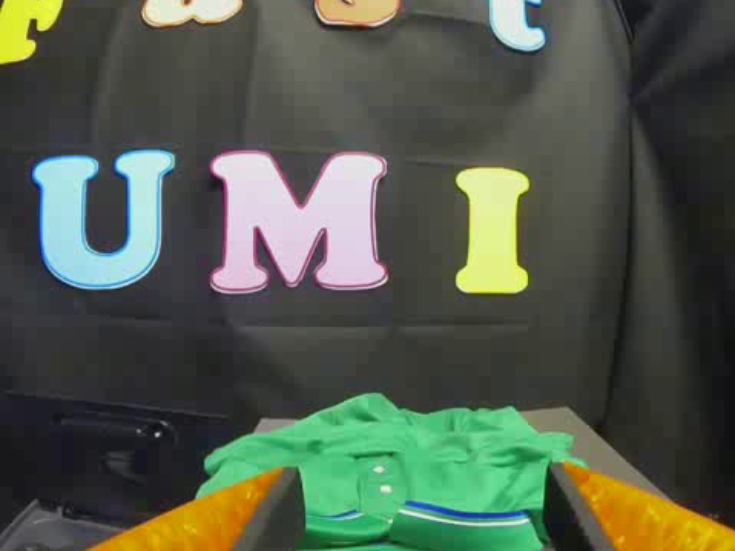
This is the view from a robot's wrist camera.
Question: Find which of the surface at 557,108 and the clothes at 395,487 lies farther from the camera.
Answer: the surface at 557,108

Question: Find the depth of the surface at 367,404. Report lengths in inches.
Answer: 21.2 inches

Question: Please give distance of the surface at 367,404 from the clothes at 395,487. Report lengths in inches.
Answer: 7.0 inches

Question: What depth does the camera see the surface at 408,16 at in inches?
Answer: 39.2 inches

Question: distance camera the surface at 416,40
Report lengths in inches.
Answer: 39.4 inches

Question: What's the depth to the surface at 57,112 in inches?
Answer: 36.2 inches

